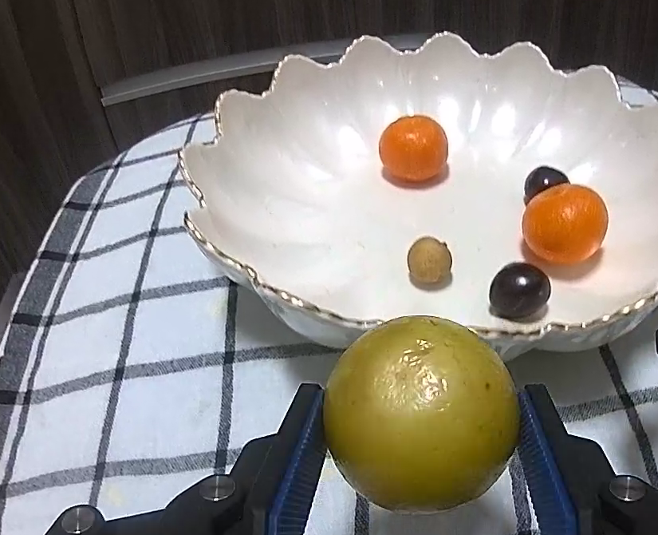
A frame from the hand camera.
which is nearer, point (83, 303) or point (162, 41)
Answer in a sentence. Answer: That would be point (83, 303).
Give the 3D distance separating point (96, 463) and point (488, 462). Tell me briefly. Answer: Roughly 18.4 centimeters in a straight line.
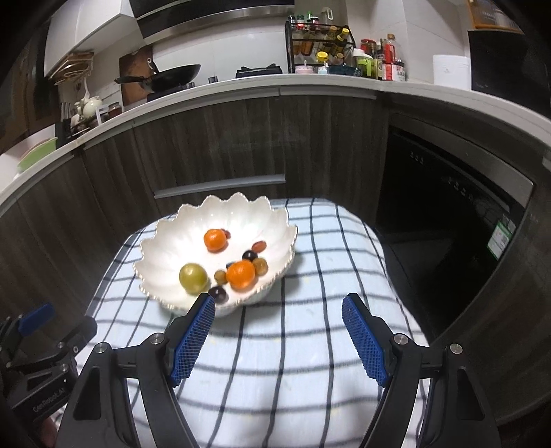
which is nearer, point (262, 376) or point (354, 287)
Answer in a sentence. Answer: That would be point (262, 376).
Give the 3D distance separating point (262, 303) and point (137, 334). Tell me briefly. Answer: Roughly 21.8 centimeters in a straight line.
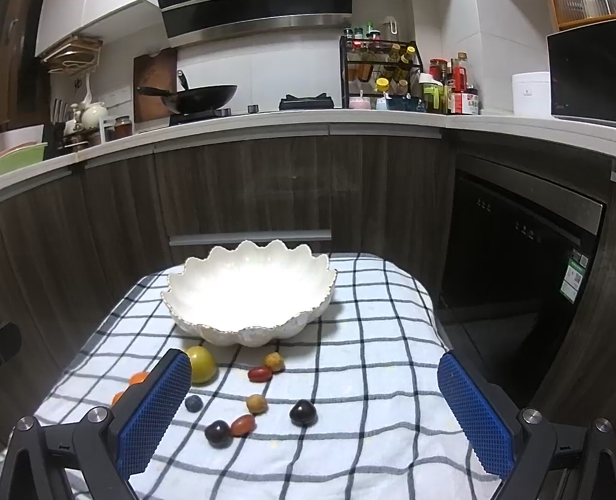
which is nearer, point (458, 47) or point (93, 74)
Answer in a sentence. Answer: That would be point (458, 47).
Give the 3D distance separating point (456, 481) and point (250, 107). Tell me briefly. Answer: Roughly 107.5 centimeters in a straight line.
